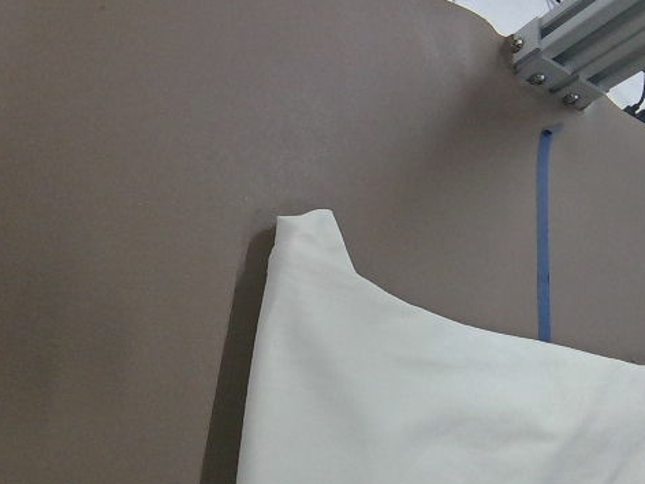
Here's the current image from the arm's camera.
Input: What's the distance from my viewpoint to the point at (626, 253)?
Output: About 43.3 cm.
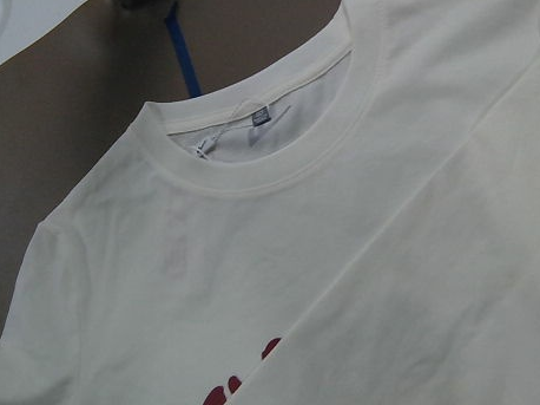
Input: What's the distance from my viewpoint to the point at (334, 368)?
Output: About 34.1 cm.
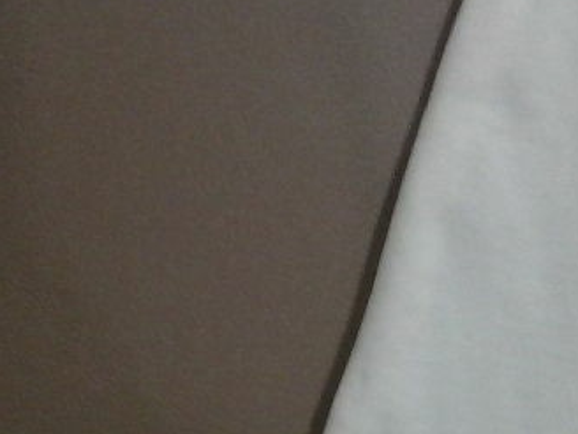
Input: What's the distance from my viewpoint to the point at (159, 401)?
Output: About 13.0 cm.
